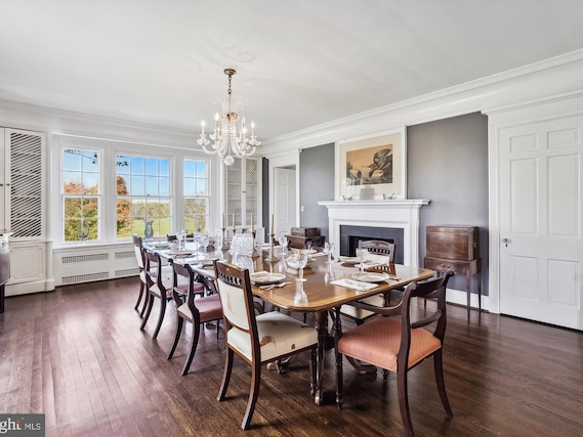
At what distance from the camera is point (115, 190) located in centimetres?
568

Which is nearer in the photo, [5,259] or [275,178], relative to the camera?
[5,259]

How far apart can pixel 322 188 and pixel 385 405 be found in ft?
13.8

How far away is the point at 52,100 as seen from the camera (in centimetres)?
446

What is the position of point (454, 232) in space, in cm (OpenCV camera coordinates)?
(188, 16, 364)

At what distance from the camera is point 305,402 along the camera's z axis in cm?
202

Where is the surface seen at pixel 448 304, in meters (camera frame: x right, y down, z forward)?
(2.01, 1.10, 4.06)

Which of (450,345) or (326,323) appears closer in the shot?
(326,323)

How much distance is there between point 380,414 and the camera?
6.18 feet

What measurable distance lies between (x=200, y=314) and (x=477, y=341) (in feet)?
8.07

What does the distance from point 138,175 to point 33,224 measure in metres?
1.72

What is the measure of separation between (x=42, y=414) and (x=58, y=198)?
13.8 feet

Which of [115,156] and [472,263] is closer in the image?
[472,263]

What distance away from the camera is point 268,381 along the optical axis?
2294mm

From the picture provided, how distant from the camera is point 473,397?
2.03m

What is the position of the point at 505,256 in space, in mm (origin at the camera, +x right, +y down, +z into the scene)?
(2420, 427, 3557)

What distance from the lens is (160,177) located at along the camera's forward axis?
6.15 metres

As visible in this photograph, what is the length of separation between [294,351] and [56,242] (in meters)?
4.97

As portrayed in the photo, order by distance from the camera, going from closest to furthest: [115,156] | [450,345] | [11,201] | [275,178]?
[450,345] < [11,201] < [115,156] < [275,178]

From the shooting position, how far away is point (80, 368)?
8.26 feet

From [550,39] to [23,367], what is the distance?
507 cm

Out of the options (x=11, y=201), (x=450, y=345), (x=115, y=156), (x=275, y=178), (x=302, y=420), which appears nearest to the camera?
(x=302, y=420)

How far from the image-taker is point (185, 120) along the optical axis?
17.6ft
